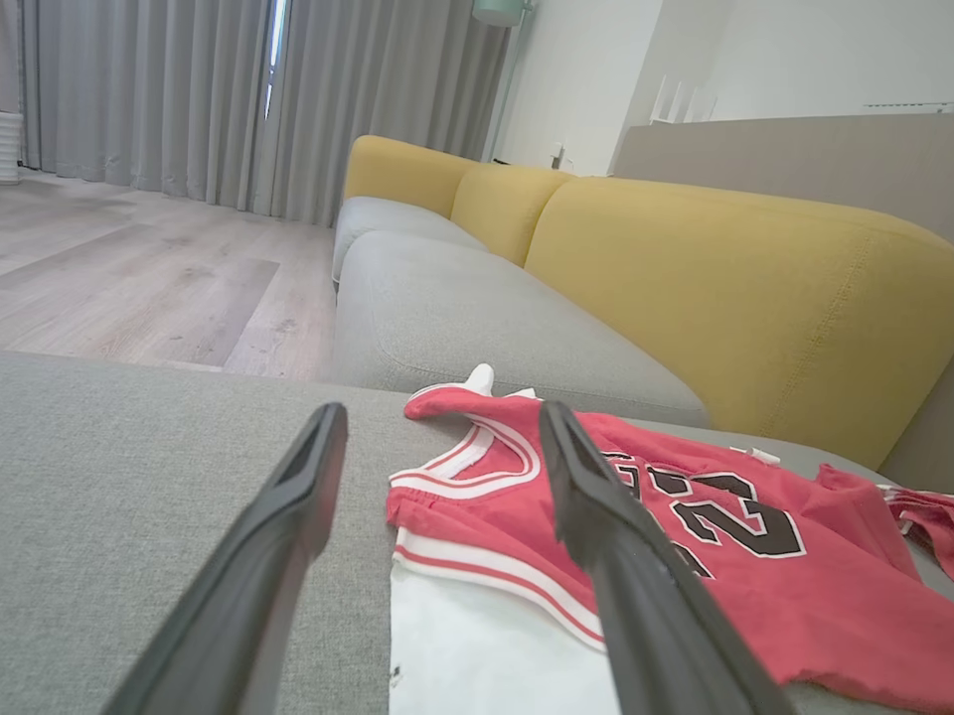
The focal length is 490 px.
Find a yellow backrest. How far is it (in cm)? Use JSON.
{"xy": [794, 299], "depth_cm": 71.8}
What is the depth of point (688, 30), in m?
1.676
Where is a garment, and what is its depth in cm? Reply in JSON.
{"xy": [790, 542], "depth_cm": 32.0}
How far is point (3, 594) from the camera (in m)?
0.187
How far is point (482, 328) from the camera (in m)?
0.752
